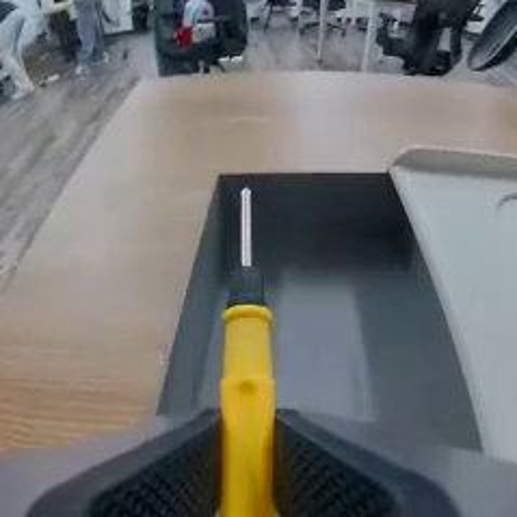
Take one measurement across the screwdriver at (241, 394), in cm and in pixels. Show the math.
Actual size ≈ 2.0 cm
Edge pixels: (219, 394), (275, 394)
Size in the image = 275 − 219 = 56 px
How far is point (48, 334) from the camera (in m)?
0.21
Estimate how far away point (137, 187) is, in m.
0.32
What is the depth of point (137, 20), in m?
4.08
